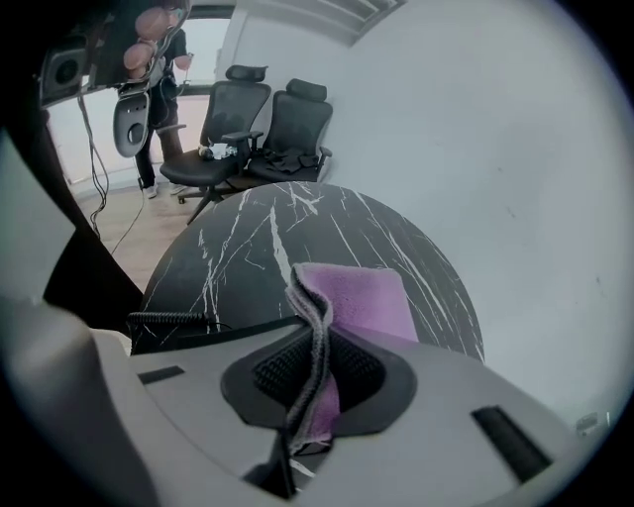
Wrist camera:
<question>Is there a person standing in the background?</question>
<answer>Yes, on the left</answer>
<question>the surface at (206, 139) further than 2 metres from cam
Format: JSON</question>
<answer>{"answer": false}</answer>
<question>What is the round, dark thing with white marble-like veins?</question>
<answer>A table</answer>
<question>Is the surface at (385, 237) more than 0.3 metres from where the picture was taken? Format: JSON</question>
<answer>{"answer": true}</answer>
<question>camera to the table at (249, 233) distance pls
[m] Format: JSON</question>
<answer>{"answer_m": 0.254}</answer>
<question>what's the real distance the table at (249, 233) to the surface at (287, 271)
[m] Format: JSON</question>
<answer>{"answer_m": 0.102}</answer>
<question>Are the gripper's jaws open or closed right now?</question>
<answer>Closed, pinching a cloth</answer>
